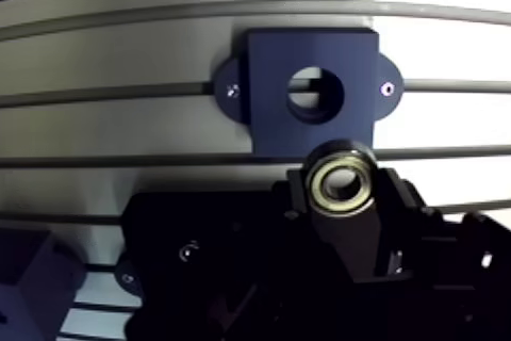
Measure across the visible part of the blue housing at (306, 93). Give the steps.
Actual span: about 11.8 cm
Edge pixels: (213, 93), (401, 93)
Span in pixels = 401 - 213 = 188 px
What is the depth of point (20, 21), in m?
0.23
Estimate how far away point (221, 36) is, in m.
0.24
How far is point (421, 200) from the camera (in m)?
0.15
